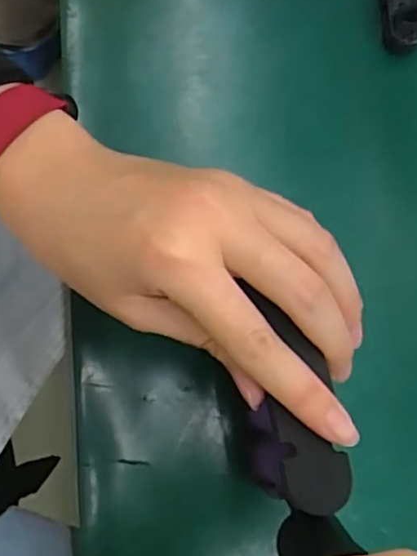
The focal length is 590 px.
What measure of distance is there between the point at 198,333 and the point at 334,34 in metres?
0.234

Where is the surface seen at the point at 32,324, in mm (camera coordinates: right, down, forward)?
(-128, 33, 428)

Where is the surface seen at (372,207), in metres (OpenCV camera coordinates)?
(0.102, -0.044, 0.365)

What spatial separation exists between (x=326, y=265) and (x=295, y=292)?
19mm

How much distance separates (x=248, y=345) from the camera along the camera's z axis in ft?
0.684

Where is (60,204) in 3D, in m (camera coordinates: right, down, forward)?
(-0.059, -0.029, 0.230)

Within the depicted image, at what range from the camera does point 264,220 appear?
212 millimetres

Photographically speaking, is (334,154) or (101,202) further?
(334,154)

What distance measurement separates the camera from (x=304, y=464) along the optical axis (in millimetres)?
219

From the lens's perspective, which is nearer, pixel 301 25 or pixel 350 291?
pixel 350 291

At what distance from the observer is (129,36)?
0.360m

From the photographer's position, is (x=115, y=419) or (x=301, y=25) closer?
(x=115, y=419)

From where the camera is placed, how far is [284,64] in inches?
14.13

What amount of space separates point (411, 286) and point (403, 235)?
0.032 metres

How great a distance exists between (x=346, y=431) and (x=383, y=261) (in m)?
0.177

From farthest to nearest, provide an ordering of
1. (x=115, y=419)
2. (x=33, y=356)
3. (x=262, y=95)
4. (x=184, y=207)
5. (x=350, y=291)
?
1. (x=33, y=356)
2. (x=262, y=95)
3. (x=115, y=419)
4. (x=350, y=291)
5. (x=184, y=207)

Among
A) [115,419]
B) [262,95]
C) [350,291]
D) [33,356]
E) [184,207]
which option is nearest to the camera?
[184,207]

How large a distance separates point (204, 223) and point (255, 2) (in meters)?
0.231

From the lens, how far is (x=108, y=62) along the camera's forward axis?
352 millimetres

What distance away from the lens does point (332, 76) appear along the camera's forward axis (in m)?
0.360

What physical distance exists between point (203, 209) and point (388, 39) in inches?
8.91

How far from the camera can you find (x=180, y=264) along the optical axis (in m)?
0.198

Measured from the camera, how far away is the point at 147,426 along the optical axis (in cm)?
31.0
